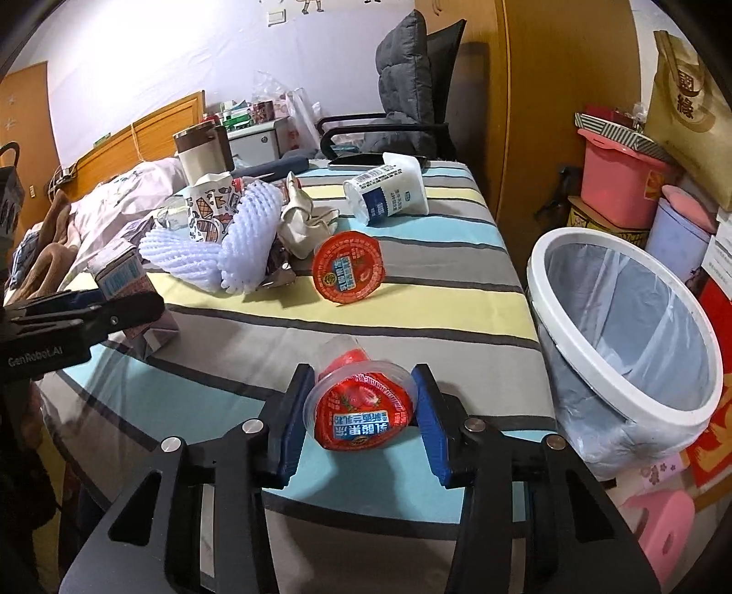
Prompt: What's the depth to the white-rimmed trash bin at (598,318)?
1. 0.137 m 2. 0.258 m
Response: 2

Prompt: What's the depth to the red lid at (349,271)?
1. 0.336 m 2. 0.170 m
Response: 2

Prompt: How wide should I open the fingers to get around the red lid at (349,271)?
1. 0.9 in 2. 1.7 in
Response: 2

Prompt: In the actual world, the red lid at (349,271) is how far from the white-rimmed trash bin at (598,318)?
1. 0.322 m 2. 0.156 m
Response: 1

